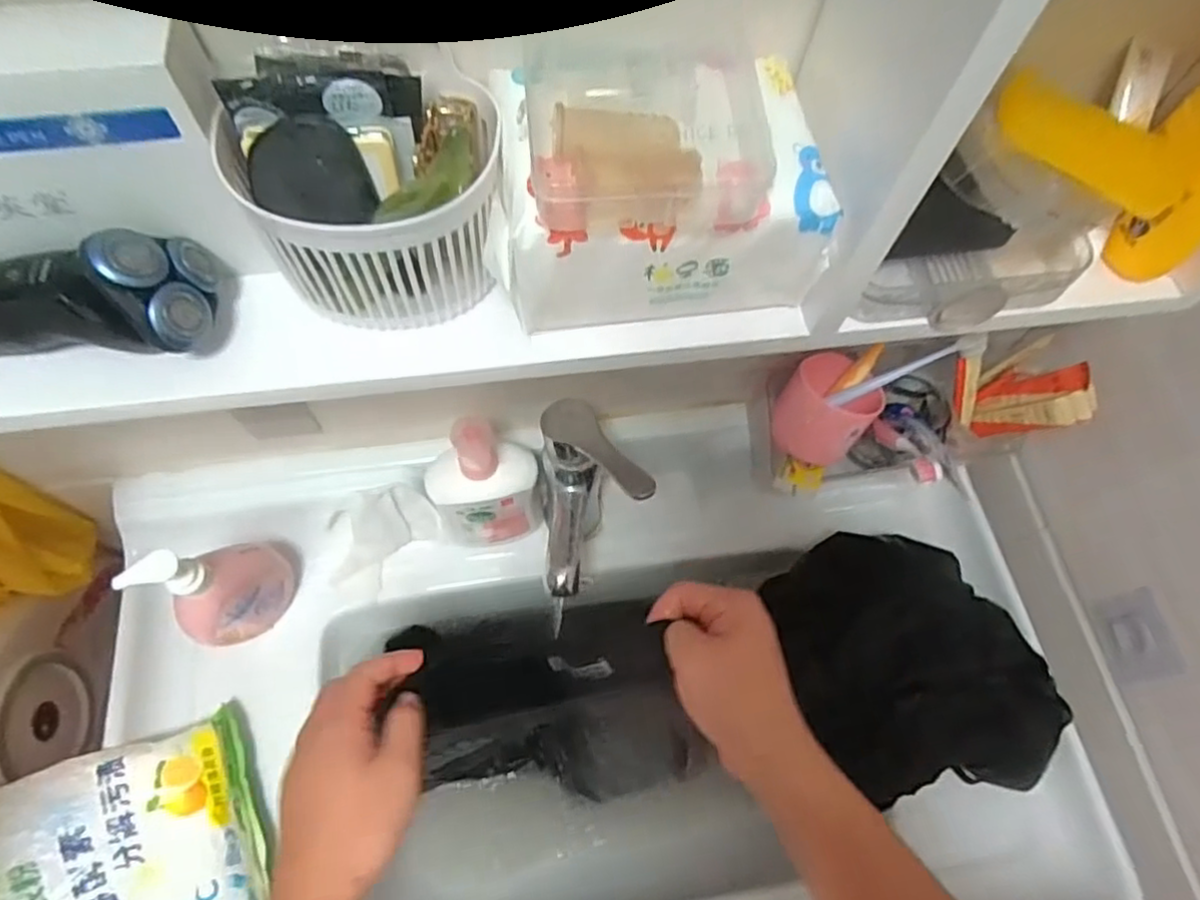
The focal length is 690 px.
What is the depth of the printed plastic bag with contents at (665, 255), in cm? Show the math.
Endpoints: (491, 213), (843, 213)
True size ≈ 16.7 cm
Size in pixels = 843 - 491 = 352 px
Distance = focal length * true size / size in pixels = 690 * 16.7 / 352 = 32.7 cm
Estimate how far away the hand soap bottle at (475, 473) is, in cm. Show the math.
Endpoints: (475, 416), (475, 546)
True size ≈ 11.5 cm
Size in pixels = 546 - 416 = 130 px
Distance = focal length * true size / size in pixels = 690 * 11.5 / 130 = 61.0 cm
